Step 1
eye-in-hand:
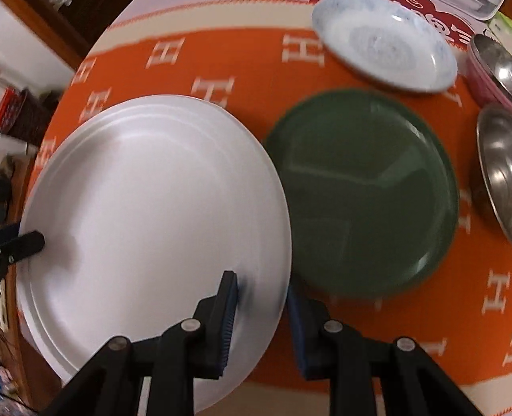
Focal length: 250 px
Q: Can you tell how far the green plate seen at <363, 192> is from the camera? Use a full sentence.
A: From the look of it, the green plate seen at <363, 192> is 0.185 m from the camera.
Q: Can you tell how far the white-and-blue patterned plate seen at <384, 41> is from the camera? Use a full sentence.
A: The white-and-blue patterned plate seen at <384, 41> appears at a camera distance of 0.212 m.
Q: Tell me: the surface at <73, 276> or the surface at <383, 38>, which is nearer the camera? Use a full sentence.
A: From the camera's viewpoint, the closer of the surface at <73, 276> and the surface at <383, 38> is the surface at <73, 276>.
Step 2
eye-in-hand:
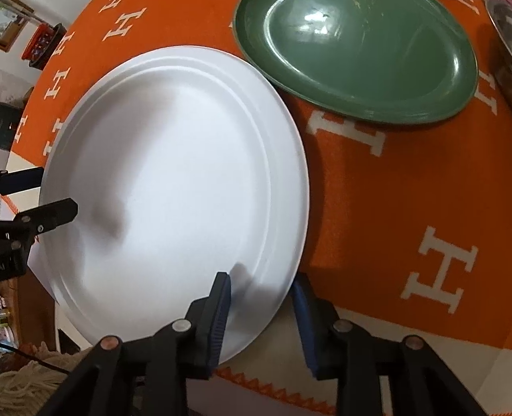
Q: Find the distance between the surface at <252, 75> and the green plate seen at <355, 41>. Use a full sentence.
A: The straight-line distance between the surface at <252, 75> and the green plate seen at <355, 41> is 0.080 m.
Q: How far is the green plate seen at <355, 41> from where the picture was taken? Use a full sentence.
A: Along the camera's viewing axis, the green plate seen at <355, 41> is 0.128 m out.
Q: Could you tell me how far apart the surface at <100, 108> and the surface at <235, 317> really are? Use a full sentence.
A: The surface at <100, 108> and the surface at <235, 317> sit about 0.186 m from each other.
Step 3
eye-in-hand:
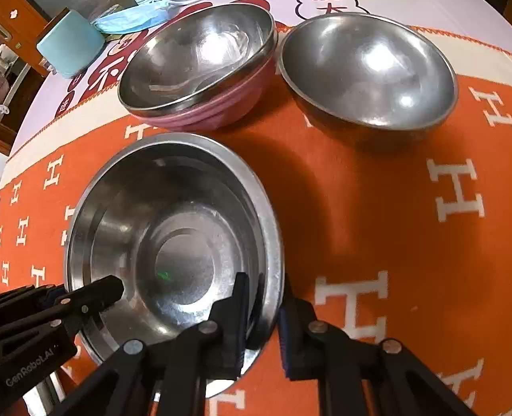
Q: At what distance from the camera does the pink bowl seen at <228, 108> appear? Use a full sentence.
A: The z-distance from the camera to the pink bowl seen at <228, 108> is 0.134 m.
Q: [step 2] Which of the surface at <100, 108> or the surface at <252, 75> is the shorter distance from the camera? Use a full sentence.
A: Out of the surface at <100, 108> and the surface at <252, 75>, closest to the camera is the surface at <252, 75>.
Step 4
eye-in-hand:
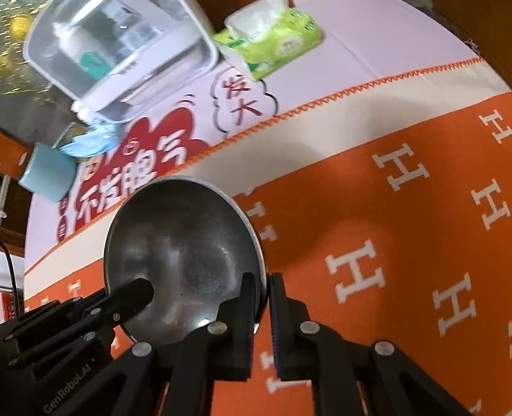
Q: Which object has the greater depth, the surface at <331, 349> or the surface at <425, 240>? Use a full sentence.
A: Of the surface at <331, 349> and the surface at <425, 240>, the more remote from the camera is the surface at <425, 240>.
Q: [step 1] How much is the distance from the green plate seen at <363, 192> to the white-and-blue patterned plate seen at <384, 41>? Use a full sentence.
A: The green plate seen at <363, 192> and the white-and-blue patterned plate seen at <384, 41> are 0.202 m apart.
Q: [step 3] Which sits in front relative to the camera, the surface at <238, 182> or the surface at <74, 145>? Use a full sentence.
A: Looking at the surface at <238, 182> and the surface at <74, 145>, what sits nearer the lens is the surface at <238, 182>.
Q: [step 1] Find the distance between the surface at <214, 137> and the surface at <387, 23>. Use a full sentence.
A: The surface at <214, 137> and the surface at <387, 23> are 0.288 m apart.
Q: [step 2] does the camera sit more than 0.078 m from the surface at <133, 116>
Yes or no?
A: yes
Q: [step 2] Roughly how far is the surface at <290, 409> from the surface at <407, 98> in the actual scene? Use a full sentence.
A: The distance separating the surface at <290, 409> and the surface at <407, 98> is roughly 0.212 m.
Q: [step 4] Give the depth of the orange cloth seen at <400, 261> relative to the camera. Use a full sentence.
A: Looking through the camera, the orange cloth seen at <400, 261> is about 0.191 m away.
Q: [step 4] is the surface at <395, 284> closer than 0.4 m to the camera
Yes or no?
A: yes
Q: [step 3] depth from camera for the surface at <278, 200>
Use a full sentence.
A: The range from the camera to the surface at <278, 200> is 0.158 m.
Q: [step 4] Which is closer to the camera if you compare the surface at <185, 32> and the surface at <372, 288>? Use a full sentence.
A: From the camera's viewpoint, the closer of the surface at <185, 32> and the surface at <372, 288> is the surface at <372, 288>.
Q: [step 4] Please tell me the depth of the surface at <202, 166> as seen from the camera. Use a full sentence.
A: The camera sees the surface at <202, 166> at a depth of 0.303 m.
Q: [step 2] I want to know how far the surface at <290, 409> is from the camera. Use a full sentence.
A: The range from the camera to the surface at <290, 409> is 0.118 m.
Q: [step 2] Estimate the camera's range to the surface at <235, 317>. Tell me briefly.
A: The depth at the surface at <235, 317> is 0.115 m.
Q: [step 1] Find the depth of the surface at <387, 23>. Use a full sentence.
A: Seen from the camera, the surface at <387, 23> lies at a depth of 0.215 m.
